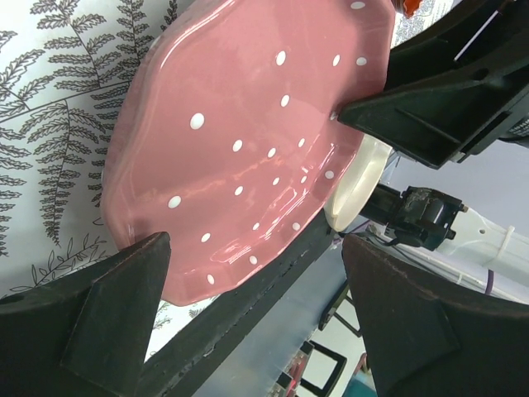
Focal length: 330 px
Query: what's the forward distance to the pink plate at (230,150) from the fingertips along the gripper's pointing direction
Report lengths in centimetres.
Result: Still 4.4 centimetres.
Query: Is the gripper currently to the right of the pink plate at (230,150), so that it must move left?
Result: yes
